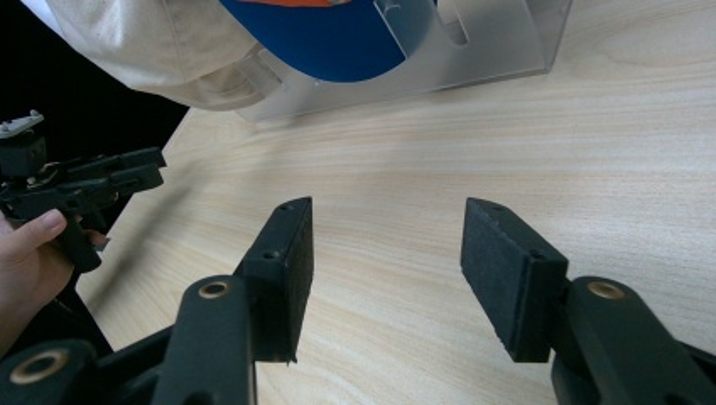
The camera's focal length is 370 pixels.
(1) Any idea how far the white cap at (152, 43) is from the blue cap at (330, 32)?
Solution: 4.3 inches
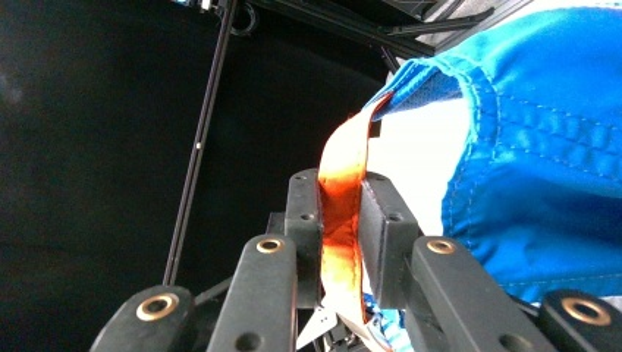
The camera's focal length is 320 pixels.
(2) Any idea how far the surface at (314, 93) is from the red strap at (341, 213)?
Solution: 55.9 inches
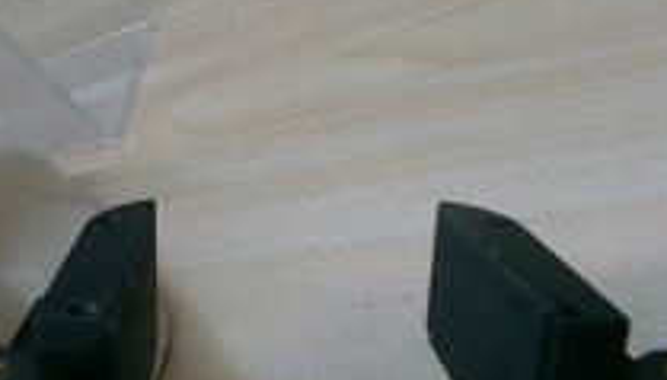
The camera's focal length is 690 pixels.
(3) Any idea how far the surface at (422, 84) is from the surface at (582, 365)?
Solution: 5.5 inches
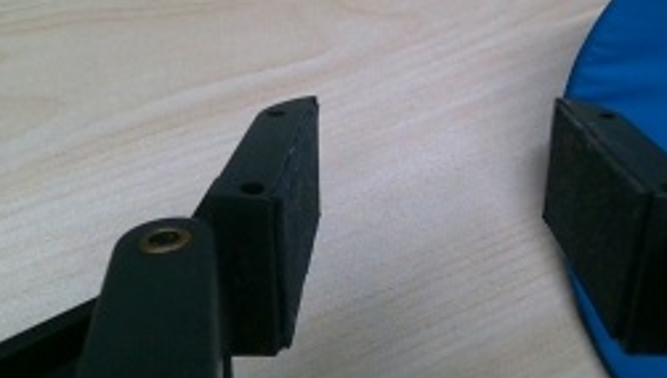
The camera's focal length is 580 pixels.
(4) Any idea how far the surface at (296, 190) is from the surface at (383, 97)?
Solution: 3.0 inches
